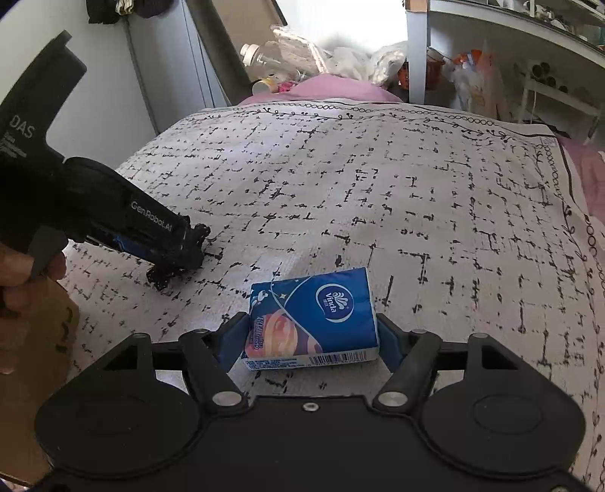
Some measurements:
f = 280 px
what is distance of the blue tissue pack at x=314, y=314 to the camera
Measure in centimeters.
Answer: The blue tissue pack at x=314, y=314 sits about 12.9 centimeters away.
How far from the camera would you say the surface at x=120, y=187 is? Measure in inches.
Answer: About 4.3 inches.
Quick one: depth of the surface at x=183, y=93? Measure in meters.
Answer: 1.148 meters from the camera.
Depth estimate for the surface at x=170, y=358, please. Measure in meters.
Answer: Maybe 0.079 meters.
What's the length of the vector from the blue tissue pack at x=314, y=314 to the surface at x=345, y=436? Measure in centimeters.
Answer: About 8.4 centimeters.
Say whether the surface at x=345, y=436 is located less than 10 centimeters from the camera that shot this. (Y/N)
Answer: Y.
